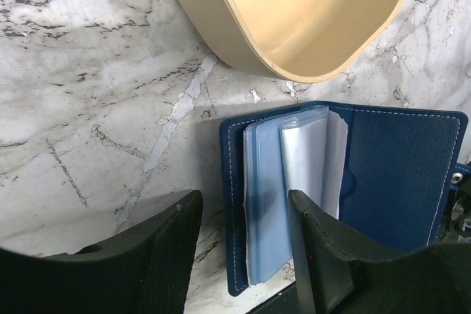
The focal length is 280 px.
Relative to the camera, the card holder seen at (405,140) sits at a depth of 15.7 cm.
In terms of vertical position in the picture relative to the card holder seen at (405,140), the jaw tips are further down.
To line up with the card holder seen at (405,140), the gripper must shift right.
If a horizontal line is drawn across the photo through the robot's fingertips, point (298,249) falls below it.
